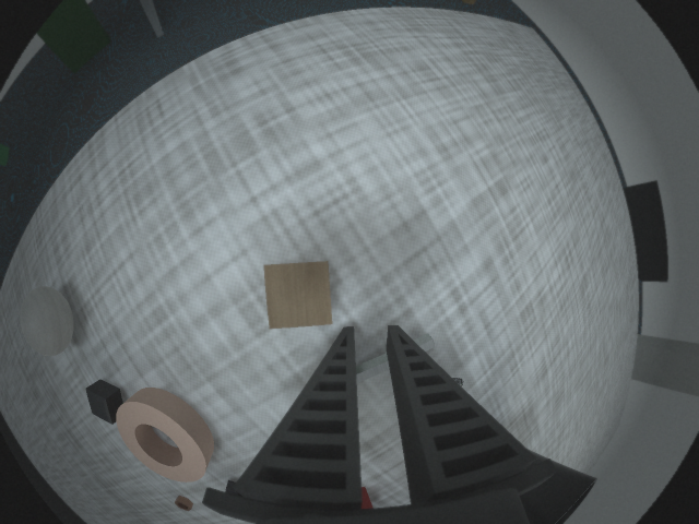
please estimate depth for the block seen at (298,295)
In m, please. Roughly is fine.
0.09 m

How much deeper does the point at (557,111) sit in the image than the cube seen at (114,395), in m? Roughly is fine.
0.09 m

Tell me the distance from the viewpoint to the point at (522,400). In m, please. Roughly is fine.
0.15 m

